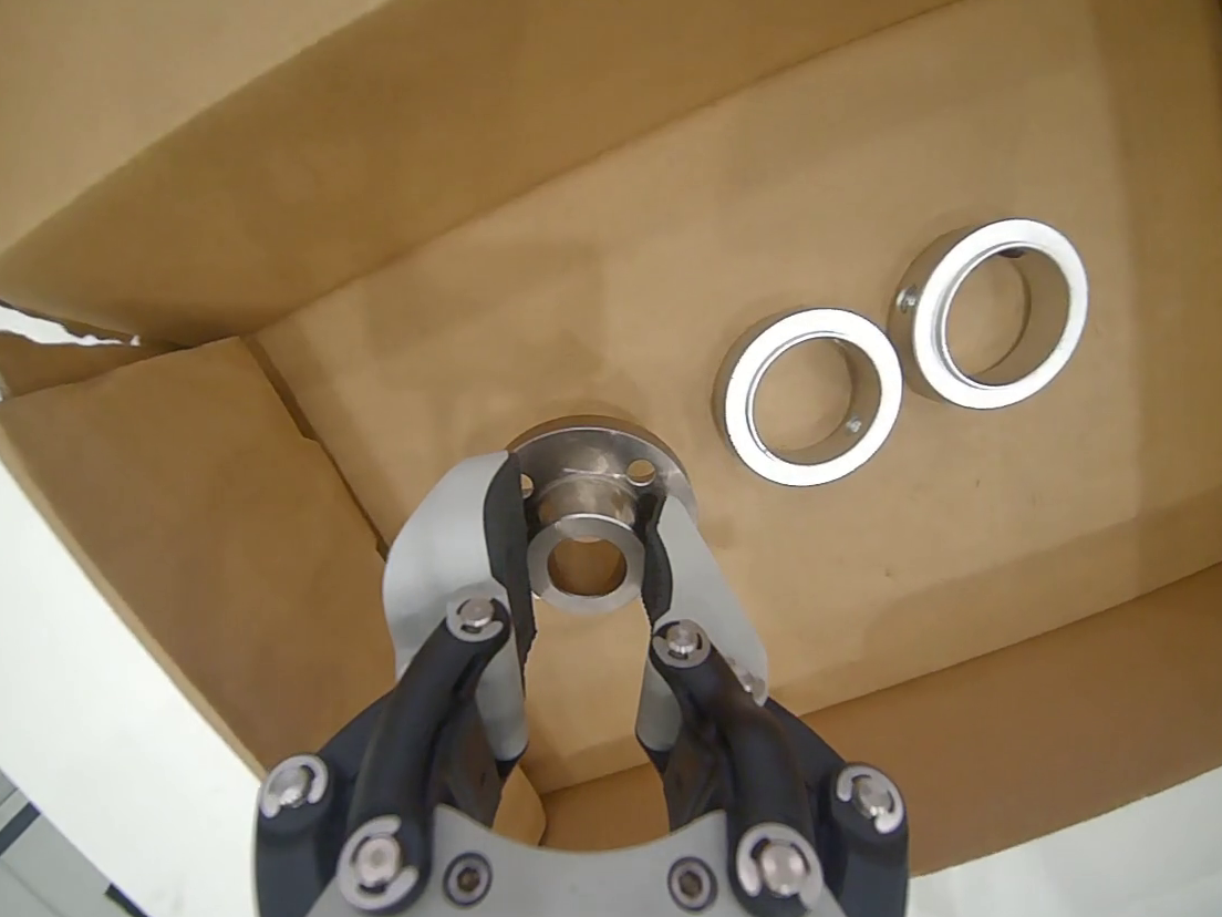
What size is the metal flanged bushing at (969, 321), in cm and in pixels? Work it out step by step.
True size ≈ 5.2 cm
Edge pixels: (894, 341), (1087, 291)
Size in pixels = √((1087 − 894)² + (341 − 291)²) = 199 px
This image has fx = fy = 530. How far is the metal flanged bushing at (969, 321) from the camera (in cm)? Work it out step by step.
Depth = focal length × true size / size in pixels = 530 × 5.2 / 199 = 13.8 cm
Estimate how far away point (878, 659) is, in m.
0.192
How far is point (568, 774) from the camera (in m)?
0.211
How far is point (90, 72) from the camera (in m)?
0.084
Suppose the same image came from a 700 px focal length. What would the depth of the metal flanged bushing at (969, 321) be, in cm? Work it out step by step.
Depth = focal length × true size / size in pixels = 700 × 5.2 / 199 = 18.3 cm
